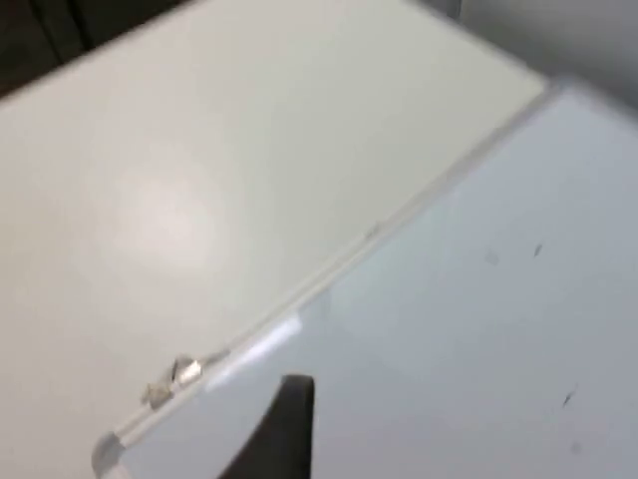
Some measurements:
What's the z-distance of the whiteboard seen at (x=478, y=328) from the camera, in cm? Roughly is fine.

51 centimetres

Could you figure out which of the spot at pixel (x=383, y=449) and the spot at pixel (x=52, y=331) is farther away?

The spot at pixel (x=52, y=331)

The spot at pixel (x=161, y=193) closer than 90 centimetres to the lens? Reply YES or NO.

YES

